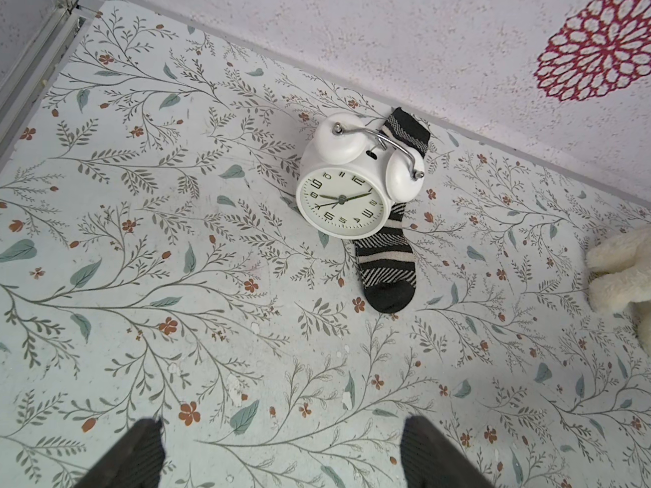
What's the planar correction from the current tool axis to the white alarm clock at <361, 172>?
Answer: Shift 0.065m to the right and 0.006m up.
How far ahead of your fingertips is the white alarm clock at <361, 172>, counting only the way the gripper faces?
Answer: 0.242m more.
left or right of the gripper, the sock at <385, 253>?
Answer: It's right for the sock at <385, 253>.
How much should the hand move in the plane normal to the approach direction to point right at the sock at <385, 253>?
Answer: Move 0.116m to the right and 0.105m down.
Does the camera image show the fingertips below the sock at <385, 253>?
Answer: Yes.
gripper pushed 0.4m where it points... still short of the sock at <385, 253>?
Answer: no
